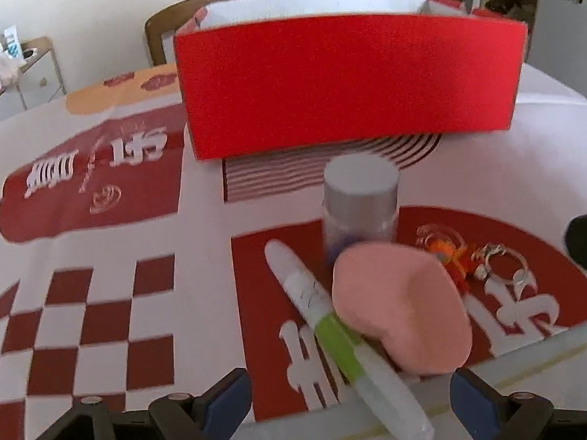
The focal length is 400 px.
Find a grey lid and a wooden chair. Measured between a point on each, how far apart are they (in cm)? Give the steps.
Grey lid: pixel (361, 200), depth ≈ 18.6 cm
Wooden chair: pixel (169, 24), depth ≈ 87.3 cm
Offset across the image ≈ 84.7 cm
Depth offset = 87.3 - 18.6 = 68.7 cm
Distance = √(offset across the image² + depth offset²) = √(84.7² + 68.7²) = 109.1 cm
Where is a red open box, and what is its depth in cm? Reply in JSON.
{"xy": [350, 84], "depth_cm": 27.6}
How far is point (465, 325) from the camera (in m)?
0.195
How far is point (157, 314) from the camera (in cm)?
21.5
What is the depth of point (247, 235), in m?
0.260
